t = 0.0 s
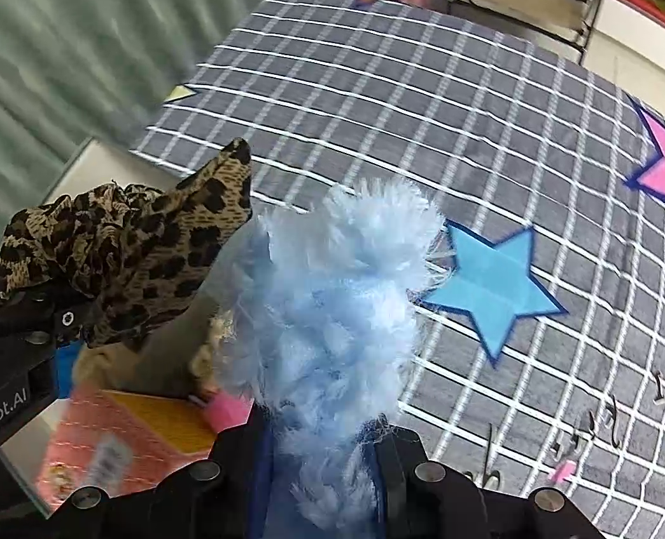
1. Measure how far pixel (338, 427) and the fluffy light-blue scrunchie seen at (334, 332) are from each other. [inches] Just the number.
0.9
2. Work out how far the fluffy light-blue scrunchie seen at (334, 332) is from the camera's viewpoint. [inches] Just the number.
3.8
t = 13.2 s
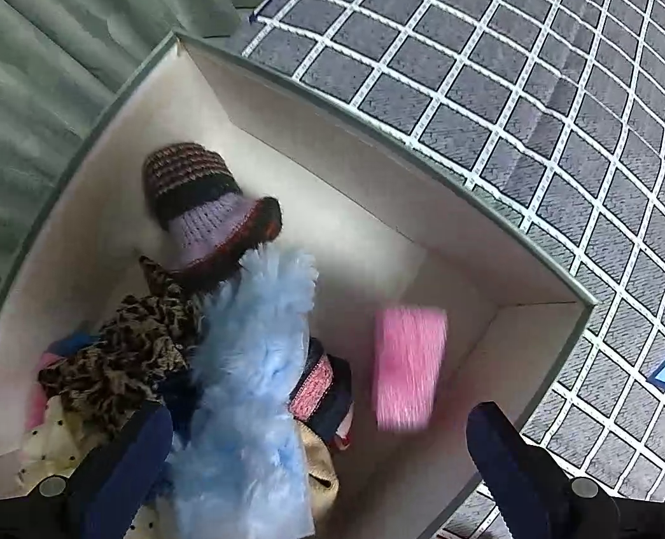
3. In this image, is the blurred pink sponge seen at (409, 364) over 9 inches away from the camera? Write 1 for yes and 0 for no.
0
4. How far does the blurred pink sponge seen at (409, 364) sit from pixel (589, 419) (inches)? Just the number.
6.4
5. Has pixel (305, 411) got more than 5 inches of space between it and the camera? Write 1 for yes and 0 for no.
1
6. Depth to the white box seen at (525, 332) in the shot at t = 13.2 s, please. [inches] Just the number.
6.4
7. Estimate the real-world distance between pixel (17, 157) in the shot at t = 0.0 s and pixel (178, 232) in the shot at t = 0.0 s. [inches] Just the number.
35.0
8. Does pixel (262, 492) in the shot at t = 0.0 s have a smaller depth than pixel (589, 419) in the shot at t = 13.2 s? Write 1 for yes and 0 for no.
1
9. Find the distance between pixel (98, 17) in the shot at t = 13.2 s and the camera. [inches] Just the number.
21.4
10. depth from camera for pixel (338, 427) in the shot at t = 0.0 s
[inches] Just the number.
3.6
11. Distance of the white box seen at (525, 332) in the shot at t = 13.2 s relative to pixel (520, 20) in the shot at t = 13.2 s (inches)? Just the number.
9.3
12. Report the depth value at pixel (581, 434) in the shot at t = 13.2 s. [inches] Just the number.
7.9
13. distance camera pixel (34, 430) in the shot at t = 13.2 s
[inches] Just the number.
4.7
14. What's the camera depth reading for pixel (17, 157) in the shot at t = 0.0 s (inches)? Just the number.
25.3
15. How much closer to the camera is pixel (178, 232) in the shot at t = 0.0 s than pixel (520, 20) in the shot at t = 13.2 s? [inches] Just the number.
5.2
